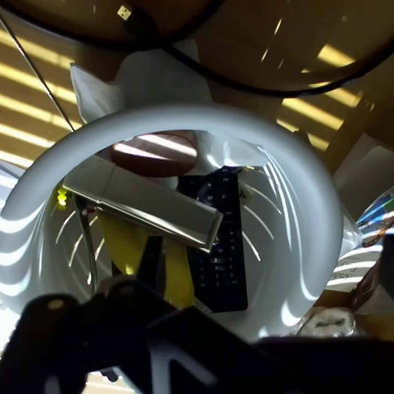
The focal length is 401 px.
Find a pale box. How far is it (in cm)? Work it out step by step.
Position in the image: (148, 199)
Opposite edges: (133, 222), (152, 180)
Apparent size = √((152 − 133)² + (222 − 180)²) = 46 px
True size ≈ 3.7 cm
Distance = focal length × true size ÷ apparent size = 401 × 3.7 ÷ 46 = 32.3 cm
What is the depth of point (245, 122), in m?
0.255
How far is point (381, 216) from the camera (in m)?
0.489
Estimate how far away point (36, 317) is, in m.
0.101
